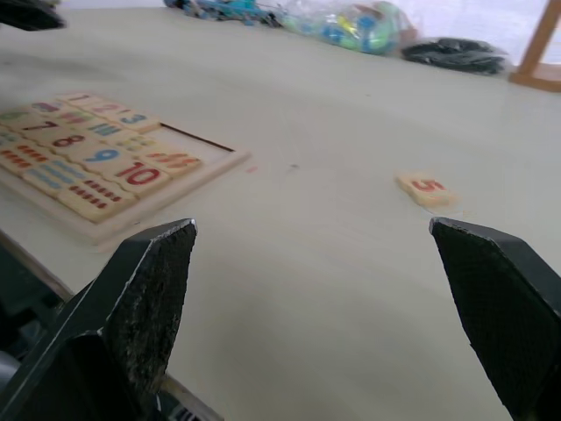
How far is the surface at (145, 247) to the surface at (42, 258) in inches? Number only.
4.7
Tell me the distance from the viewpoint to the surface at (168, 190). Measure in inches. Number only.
8.1
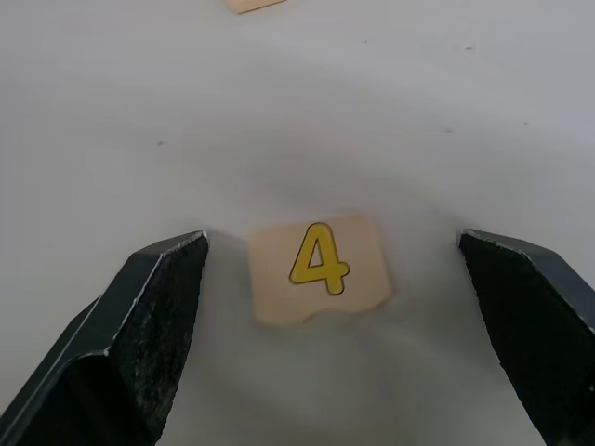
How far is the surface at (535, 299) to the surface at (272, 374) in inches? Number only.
2.2
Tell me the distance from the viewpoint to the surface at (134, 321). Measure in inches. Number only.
2.4
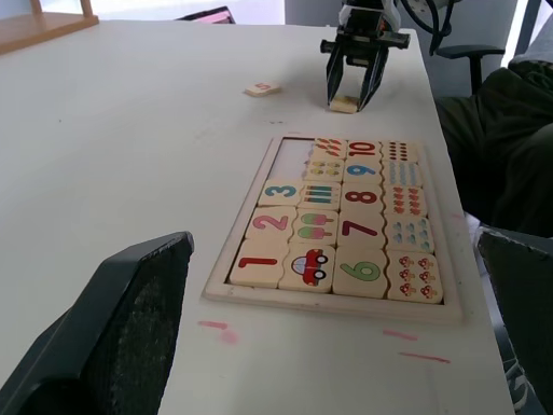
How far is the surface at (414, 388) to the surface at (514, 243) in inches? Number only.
4.5
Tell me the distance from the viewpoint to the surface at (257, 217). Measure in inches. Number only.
10.8
